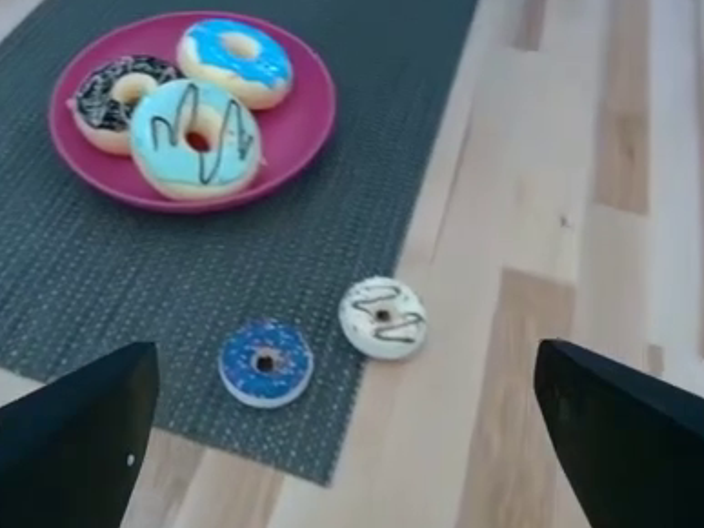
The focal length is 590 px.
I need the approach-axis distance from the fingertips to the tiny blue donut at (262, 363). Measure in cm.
roughly 18.7 cm
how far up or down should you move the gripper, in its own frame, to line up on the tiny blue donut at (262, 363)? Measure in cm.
down by 10.2 cm
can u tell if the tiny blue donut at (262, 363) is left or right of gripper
left
